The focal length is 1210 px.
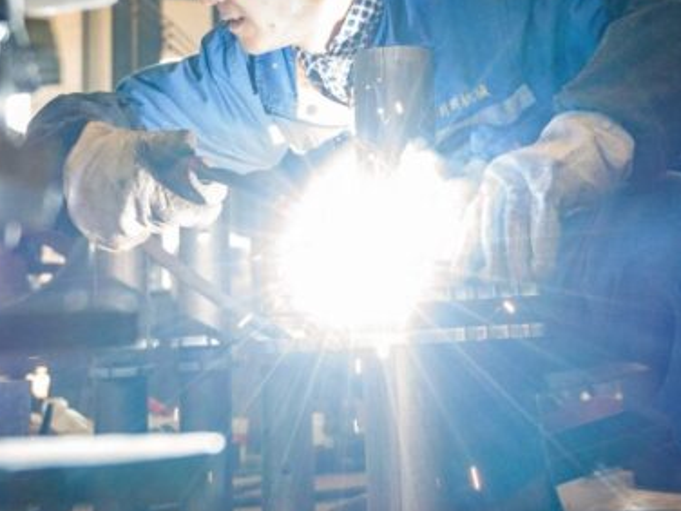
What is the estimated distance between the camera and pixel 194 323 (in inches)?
147

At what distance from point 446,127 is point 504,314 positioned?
54 centimetres

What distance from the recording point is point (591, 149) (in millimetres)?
2060

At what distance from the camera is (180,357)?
314 cm

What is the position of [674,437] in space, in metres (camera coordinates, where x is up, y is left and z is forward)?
(-0.39, -0.71, 2.57)

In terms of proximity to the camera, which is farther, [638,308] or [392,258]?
[638,308]

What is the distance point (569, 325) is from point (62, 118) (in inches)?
47.0

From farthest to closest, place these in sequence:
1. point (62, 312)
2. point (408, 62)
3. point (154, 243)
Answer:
point (154, 243)
point (408, 62)
point (62, 312)

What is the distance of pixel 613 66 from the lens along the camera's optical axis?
221cm

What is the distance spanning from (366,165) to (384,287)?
26cm

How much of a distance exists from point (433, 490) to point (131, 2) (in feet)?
20.1

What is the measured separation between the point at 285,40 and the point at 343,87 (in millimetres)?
210

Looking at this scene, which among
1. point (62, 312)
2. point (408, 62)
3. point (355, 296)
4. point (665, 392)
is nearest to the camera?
point (62, 312)

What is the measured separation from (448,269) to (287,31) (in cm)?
98

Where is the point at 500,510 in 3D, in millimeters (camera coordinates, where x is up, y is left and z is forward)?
(-512, -327, 2477)

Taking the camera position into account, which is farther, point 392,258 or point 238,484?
point 238,484

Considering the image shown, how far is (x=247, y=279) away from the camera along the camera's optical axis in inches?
358

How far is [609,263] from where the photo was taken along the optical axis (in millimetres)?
2560

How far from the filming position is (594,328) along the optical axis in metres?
2.58

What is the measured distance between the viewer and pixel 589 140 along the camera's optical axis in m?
2.06

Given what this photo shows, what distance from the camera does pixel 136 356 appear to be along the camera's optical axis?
312 centimetres

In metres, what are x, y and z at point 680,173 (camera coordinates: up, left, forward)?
(0.18, -0.76, 2.64)

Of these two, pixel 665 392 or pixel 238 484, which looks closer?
pixel 665 392
